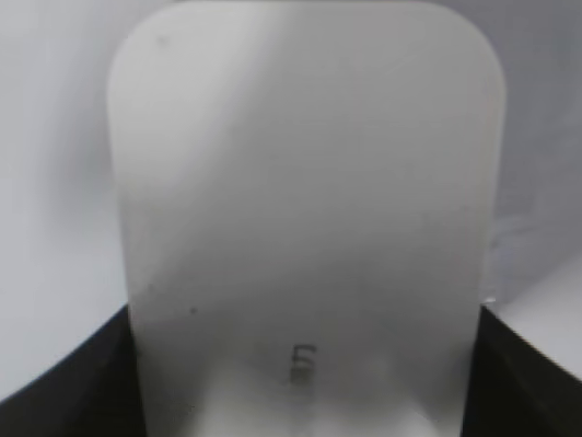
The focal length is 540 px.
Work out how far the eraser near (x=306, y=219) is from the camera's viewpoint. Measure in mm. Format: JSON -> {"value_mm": 86}
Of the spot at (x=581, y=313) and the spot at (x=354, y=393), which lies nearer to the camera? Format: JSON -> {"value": "spot at (x=354, y=393)"}
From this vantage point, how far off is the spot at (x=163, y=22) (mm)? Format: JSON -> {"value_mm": 79}
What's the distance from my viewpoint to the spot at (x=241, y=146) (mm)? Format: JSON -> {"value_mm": 83}
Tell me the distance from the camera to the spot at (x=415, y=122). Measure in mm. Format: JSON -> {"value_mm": 81}
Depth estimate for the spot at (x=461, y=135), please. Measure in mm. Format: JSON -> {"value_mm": 81}
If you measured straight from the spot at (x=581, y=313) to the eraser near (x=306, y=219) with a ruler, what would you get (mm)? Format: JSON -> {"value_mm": 103}
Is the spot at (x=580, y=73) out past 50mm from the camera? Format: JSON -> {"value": true}
